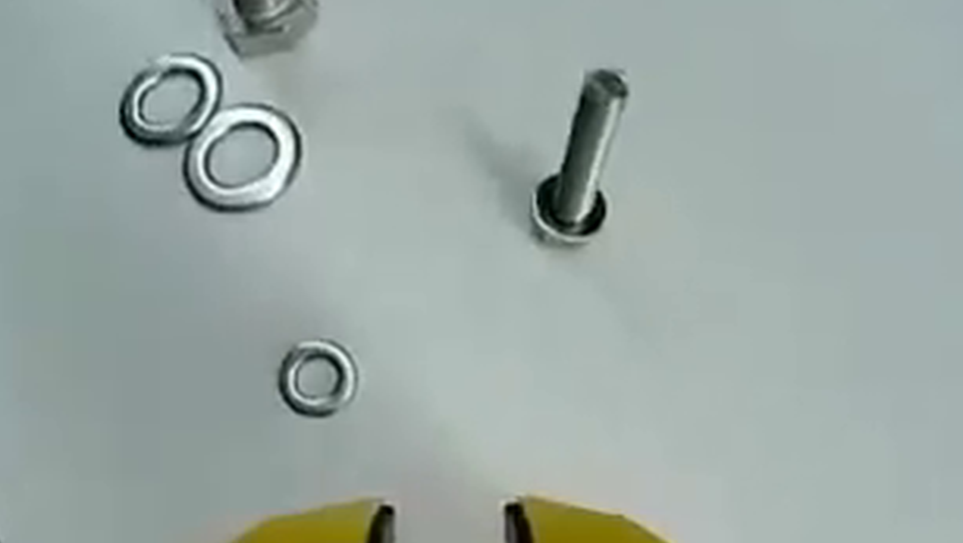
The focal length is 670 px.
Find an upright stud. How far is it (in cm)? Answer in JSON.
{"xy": [578, 155], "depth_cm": 14.1}
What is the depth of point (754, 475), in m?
0.141
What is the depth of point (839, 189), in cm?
17.6
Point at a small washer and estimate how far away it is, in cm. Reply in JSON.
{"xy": [315, 378], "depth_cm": 16.0}
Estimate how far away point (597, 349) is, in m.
0.159
